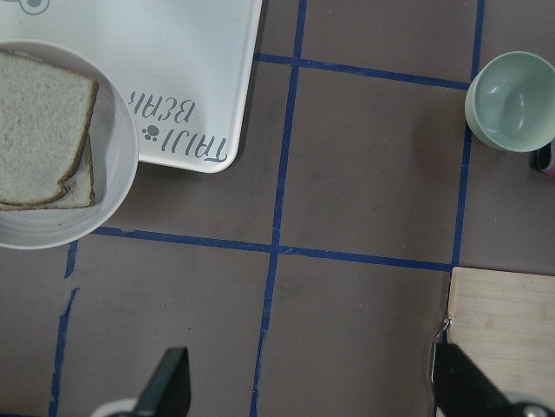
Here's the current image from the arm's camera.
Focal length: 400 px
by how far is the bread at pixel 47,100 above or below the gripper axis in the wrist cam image Up 131 mm.
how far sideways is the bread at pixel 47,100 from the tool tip Left 220 mm.
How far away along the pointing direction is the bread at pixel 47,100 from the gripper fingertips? 214 mm.
